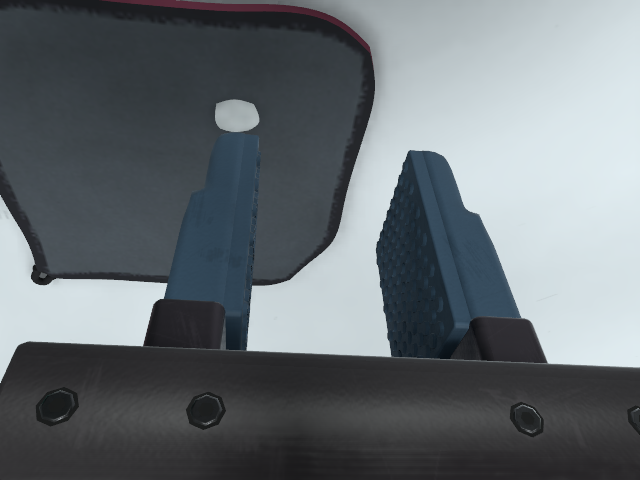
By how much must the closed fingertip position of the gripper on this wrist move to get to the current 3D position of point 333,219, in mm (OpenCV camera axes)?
(7, -1, 155)

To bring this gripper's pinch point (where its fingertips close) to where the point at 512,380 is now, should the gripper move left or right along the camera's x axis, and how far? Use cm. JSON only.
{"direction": "right", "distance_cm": 2.7}

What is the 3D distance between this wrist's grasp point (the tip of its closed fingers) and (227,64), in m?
0.117

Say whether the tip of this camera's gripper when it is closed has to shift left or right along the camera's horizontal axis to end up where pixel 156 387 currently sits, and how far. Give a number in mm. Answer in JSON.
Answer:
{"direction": "left", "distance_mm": 22}

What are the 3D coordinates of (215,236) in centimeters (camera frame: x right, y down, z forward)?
(-1.9, -0.1, 8.9)

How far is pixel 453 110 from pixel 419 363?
0.653 ft

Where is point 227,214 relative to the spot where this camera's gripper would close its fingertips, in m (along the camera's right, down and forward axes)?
(-0.019, 0.006, -0.037)

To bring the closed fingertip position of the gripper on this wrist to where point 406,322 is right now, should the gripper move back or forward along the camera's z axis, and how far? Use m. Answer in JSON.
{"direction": "back", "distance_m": 0.022}

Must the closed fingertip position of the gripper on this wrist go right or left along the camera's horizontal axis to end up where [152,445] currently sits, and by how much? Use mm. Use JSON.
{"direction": "left", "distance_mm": 21}

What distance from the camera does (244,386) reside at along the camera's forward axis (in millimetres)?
63

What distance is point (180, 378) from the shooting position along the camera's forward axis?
0.207 feet

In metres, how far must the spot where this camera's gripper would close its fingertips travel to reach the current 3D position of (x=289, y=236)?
0.169

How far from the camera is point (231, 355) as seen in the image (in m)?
0.066

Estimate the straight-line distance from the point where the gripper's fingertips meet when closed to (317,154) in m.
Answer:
0.128

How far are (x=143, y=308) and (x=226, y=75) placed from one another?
203 mm

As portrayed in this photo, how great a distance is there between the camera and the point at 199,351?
2.61 inches

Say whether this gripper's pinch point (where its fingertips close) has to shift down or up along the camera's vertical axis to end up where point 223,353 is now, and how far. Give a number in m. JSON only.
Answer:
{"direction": "down", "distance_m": 0.027}

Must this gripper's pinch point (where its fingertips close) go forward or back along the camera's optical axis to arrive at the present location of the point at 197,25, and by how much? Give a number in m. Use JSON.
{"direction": "forward", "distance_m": 0.070}

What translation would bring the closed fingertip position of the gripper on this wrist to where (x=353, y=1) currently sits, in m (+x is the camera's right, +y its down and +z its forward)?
(0.013, -0.089, 0.072)

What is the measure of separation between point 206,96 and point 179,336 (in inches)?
7.03
